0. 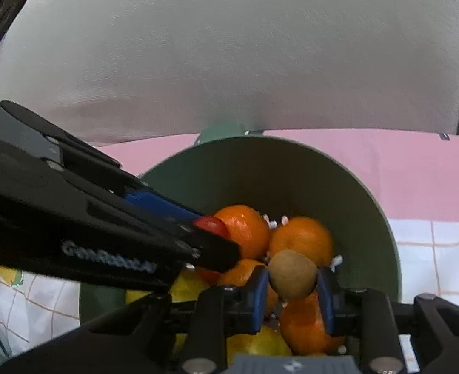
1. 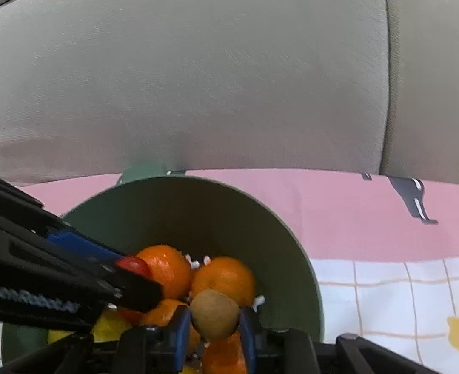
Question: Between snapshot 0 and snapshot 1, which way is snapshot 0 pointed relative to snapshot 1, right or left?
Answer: Left.

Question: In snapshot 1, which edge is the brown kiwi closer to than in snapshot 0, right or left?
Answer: Left.

